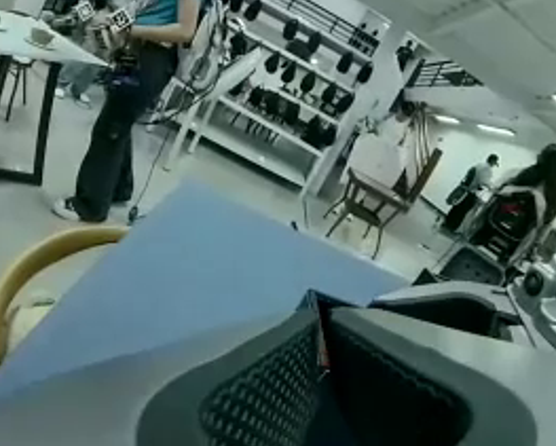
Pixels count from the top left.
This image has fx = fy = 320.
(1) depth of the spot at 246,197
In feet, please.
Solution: About 9.9 ft
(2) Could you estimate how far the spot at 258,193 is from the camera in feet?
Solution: About 10.6 ft
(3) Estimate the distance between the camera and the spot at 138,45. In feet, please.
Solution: About 3.6 ft
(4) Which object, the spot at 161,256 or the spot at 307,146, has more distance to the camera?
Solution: The spot at 307,146
